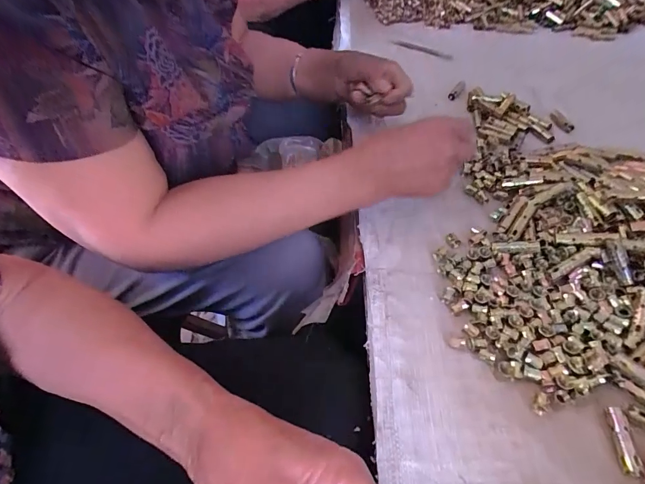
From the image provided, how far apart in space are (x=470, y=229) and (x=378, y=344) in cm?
16.2

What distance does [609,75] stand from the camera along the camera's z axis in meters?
0.586

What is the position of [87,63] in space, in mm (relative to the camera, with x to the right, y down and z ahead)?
(-169, -128, 277)

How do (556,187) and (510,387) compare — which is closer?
(510,387)

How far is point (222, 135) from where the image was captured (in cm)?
43.1

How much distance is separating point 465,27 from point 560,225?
2.203 feet

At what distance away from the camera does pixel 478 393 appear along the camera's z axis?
0.957ft

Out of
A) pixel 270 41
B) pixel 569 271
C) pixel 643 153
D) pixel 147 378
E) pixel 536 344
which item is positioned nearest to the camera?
pixel 147 378

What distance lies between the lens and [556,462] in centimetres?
25.6

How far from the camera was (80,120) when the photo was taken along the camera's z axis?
0.956ft

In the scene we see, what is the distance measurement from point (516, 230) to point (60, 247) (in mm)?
487

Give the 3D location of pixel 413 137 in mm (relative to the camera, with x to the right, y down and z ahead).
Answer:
(86, -99, 361)

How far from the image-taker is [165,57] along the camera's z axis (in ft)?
1.110

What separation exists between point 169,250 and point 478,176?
1.143ft

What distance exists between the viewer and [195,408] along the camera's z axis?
213mm

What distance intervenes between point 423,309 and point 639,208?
0.243 metres

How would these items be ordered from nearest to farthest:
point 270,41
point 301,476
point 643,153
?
point 301,476, point 643,153, point 270,41

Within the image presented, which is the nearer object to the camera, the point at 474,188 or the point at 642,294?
the point at 642,294

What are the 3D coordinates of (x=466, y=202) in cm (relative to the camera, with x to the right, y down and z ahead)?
(16.3, -4.5, 43.1)

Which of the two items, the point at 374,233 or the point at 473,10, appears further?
the point at 473,10

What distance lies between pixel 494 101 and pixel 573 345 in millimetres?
373

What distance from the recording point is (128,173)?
325 millimetres

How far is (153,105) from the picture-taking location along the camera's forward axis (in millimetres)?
342
